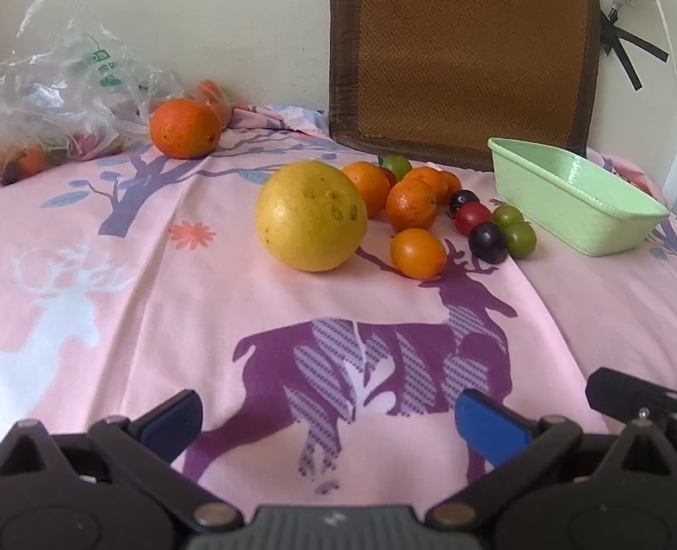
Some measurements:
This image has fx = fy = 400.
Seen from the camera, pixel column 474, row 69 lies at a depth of 0.465 meters.
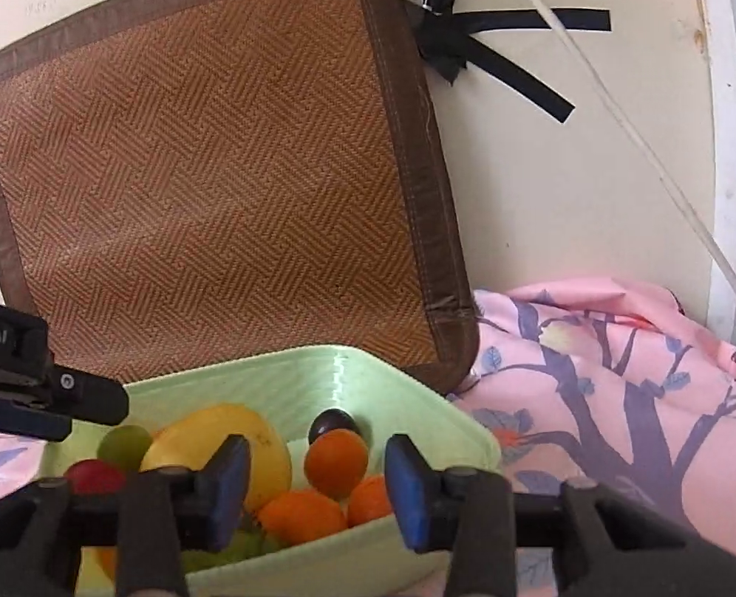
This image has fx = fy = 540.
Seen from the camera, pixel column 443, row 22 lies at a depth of 0.371 meters.
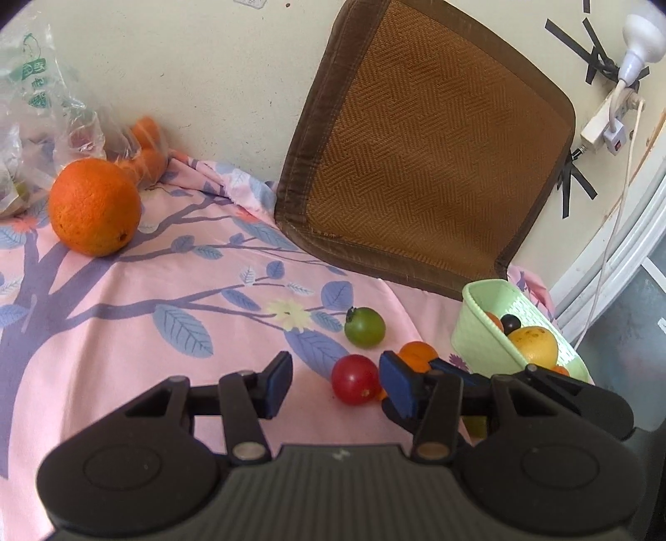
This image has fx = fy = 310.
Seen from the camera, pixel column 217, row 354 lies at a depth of 0.161 meters.
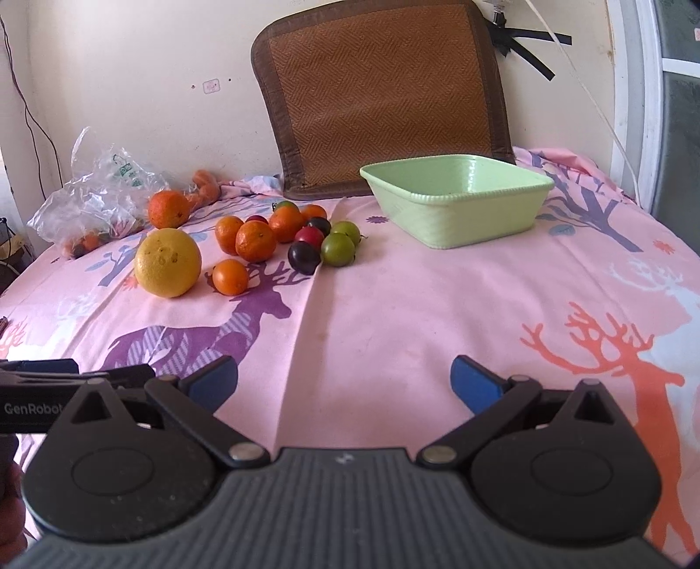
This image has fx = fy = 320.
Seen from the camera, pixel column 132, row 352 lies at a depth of 0.213 meters.
